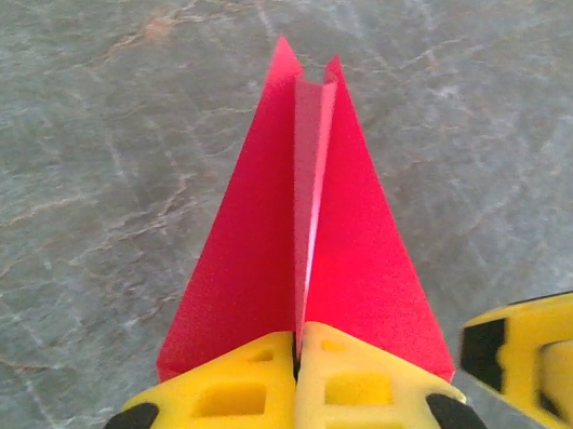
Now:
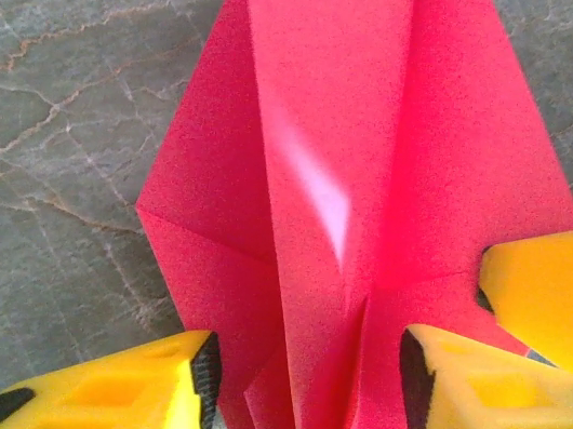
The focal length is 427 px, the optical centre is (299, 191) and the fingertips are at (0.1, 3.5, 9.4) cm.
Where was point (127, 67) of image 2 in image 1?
[46, 245]
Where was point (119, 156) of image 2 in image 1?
[39, 311]
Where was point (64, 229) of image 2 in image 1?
out of view
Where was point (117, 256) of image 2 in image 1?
[36, 389]
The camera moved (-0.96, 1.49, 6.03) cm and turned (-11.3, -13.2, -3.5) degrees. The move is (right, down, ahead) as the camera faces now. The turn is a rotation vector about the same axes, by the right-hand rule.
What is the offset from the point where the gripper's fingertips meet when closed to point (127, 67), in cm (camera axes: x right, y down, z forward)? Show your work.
Match in image 1: (46, 245)
Lens distortion: small
Without the rotation = (46, 245) rotated by (11.3, 13.2, 3.5) degrees = (165, 148)
Disparity in y = 148 - 67 = 81 px
Pixels from centre = 148 - 191 = -43 px
Depth = (focal length * move down - pixels from centre * move ahead) / disparity = (427 * 1.49 - (-43) * 6.03) / 81 = (636.23 - (-259.29)) / 81 = 895.52 / 81 = 11.1 cm
Right of the camera = (x - centre x) * depth / focal length = (127 - 299) * 11.1 / 427 = -4.5 cm
Down from the camera = (y - centre y) * depth / focal length = (67 - 191) * 11.1 / 427 = -3.2 cm
Offset = (right, down, depth) - fingertips = (-4.5, -3.2, 11.1) - (0.1, 3.5, 9.4) = (-4.6, -6.7, 1.7) cm
Would the fingertips close on that exact spot? no
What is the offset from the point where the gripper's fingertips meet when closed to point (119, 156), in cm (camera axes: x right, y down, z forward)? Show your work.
Match in image 1: (39, 311)
Lens distortion: small
Without the rotation = (39, 311) rotated by (11.3, 13.2, 3.5) degrees = (161, 205)
Disparity in y = 205 - 156 = 49 px
Pixels from centre = 205 - 191 = 14 px
Depth = (focal length * move down - pixels from centre * move ahead) / disparity = (427 * 1.49 - 14 * 6.03) / 49 = (636.23 - 84.42) / 49 = 551.81 / 49 = 11.3 cm
Right of the camera = (x - centre x) * depth / focal length = (119 - 299) * 11.3 / 427 = -4.8 cm
Down from the camera = (y - centre y) * depth / focal length = (156 - 191) * 11.3 / 427 = -0.9 cm
Offset = (right, down, depth) - fingertips = (-4.8, -0.9, 11.3) - (0.1, 3.5, 9.4) = (-4.9, -4.4, 1.9) cm
Would the fingertips close on that exact spot? no
